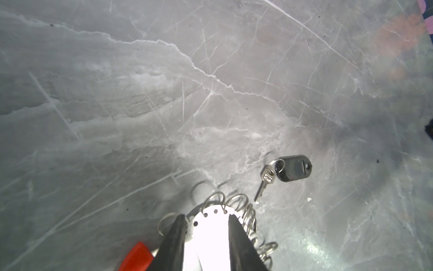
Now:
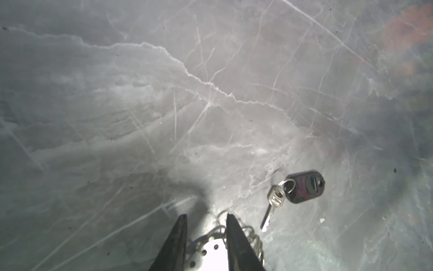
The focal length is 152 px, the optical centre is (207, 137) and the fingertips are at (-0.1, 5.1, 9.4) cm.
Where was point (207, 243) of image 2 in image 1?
[208, 208]
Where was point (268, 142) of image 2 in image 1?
[262, 128]
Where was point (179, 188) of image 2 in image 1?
[185, 161]
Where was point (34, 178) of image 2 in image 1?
[71, 144]
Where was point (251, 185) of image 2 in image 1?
[246, 163]
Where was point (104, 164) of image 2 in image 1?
[125, 136]
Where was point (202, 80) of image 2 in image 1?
[206, 73]
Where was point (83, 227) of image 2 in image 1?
[108, 186]
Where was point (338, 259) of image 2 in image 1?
[323, 234]
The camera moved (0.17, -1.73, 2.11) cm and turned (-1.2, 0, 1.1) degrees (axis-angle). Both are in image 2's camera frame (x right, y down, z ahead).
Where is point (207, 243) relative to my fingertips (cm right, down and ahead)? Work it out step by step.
Same point in image 1: (208, 208)
Lens distortion: small
Corrected for the turn = (208, 208) rotated by (1.2, 0, -1.1) degrees = (209, 204)
Disparity in y = 204 − 243 = -39 px
Pixels from centre = 204 − 137 = 67 px
Depth = (focal length × move down − pixels from centre × move ahead) ÷ disparity = (152 × (-1.73) − 67 × 2.11) ÷ (-39) = (-262.96 − 141.37) ÷ (-39) = -404.33 ÷ (-39) = 10.4 cm
Right of the camera ≈ 0.0 cm
Down from the camera ≈ 6.8 cm
From the fingertips = (right, down, depth) − fingertips = (0.0, 6.8, 10.4) − (-0.1, 5.1, 9.4) = (0.1, 1.7, 1.0) cm
Between the fingers? no
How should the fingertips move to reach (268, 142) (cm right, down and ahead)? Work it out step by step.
Same point in image 1: (262, 128)
Lens distortion: small
Corrected for the turn = (262, 128) rotated by (1.2, 0, -1.1) degrees = (262, 124)
Disparity in y = 124 − 142 = -18 px
Pixels from centre = 124 − 137 = -13 px
Depth = (focal length × move down − pixels from centre × move ahead) ÷ disparity = (152 × (-1.73) − (-13) × 2.11) ÷ (-18) = (-262.96 − (-27.43)) ÷ (-18) = -235.53 ÷ (-18) = 13.1 cm
Right of the camera = (x − centre x) × depth ÷ focal length = (268 − 207) × 13.1 ÷ 152 = 5.3 cm
Down from the camera = (y − centre y) × depth ÷ focal length = (142 − 137) × 13.1 ÷ 152 = 0.4 cm
From the fingertips = (right, down, depth) − fingertips = (5.3, 0.4, 13.1) − (-0.1, 5.1, 9.4) = (5.4, -4.7, 3.7) cm
Between the fingers? no
